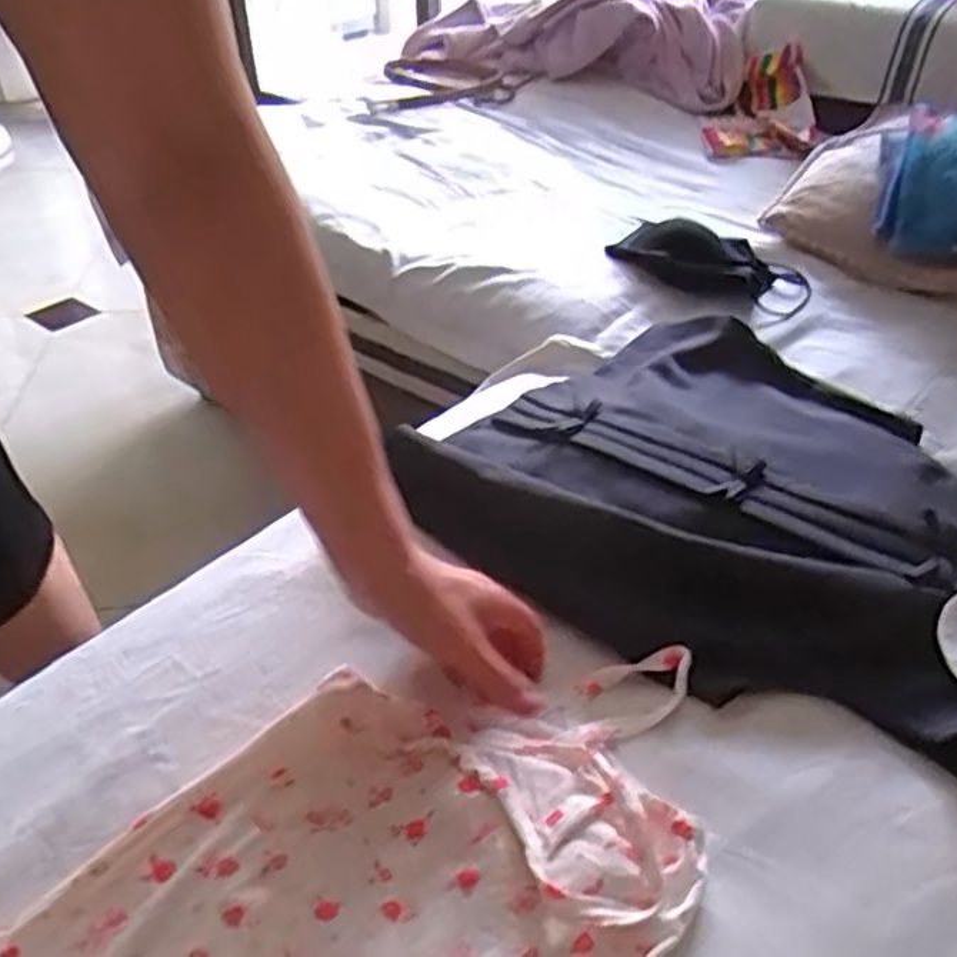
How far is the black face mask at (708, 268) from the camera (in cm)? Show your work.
Edge pixels: (626, 236), (808, 302)
Physical size ~ 22.3 cm
Size in pixels = sqrt((808 - 626)**2 + (302 - 236)**2) = 194 px
Focal length ~ 870 px
Distance from the camera = focal length * physical size / size in pixels = 870 * 22.3 / 194 = 100.0 cm
